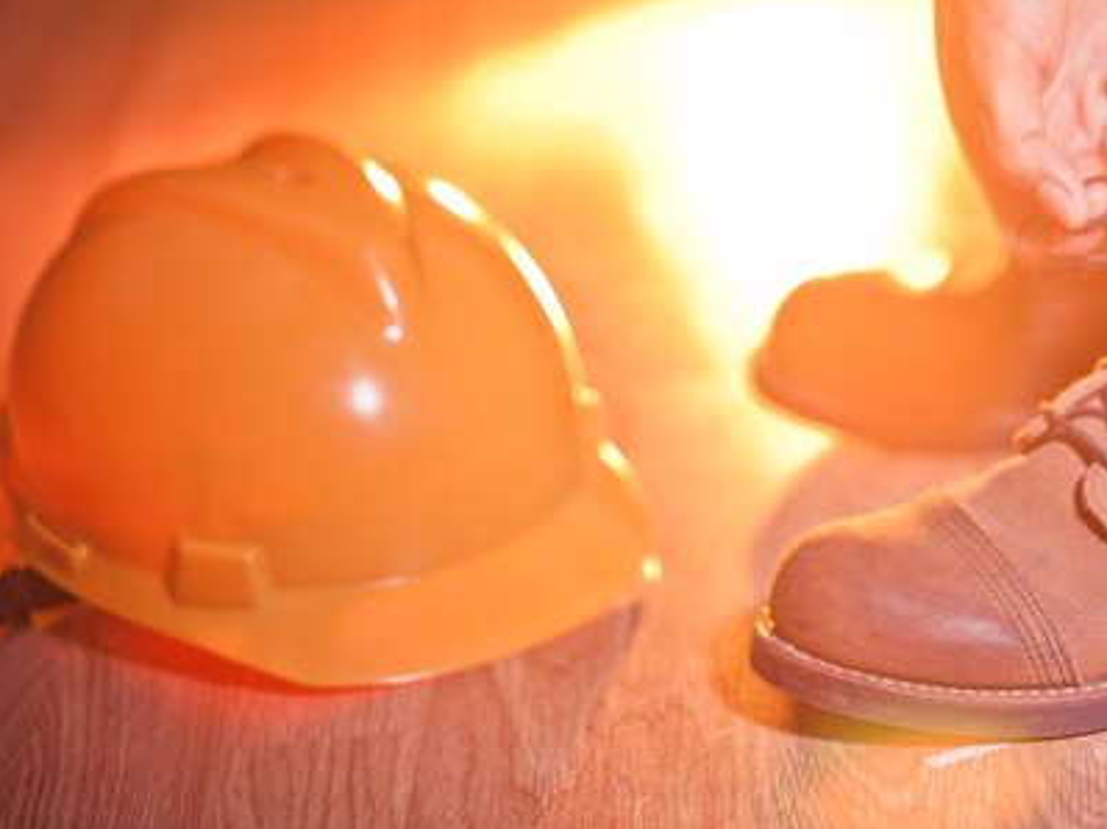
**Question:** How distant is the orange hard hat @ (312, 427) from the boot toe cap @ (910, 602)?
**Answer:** Taking depth into account, the boot toe cap @ (910, 602) and the orange hard hat @ (312, 427) are 0.23 metres apart.

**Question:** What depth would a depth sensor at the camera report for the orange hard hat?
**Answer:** The z-distance from the camera to the orange hard hat is 1.19 metres.

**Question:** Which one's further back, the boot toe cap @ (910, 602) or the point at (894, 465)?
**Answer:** Of the boot toe cap @ (910, 602) and the point at (894, 465), the more remote from the camera is the point at (894, 465).

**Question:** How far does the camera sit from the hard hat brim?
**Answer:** The camera is separated from the hard hat brim by 1.21 metres.

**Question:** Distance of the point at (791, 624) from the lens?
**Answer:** The distance from the camera to the point at (791, 624) comes out to 1.12 metres.

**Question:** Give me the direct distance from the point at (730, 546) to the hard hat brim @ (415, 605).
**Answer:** The estimated distance from the hard hat brim @ (415, 605) to the point at (730, 546) is 0.13 metres.

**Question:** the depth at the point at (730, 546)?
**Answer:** The camera sees the point at (730, 546) at a depth of 1.27 metres.

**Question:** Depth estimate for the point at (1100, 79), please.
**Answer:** The distance between the lens and the point at (1100, 79) is 1.29 metres.

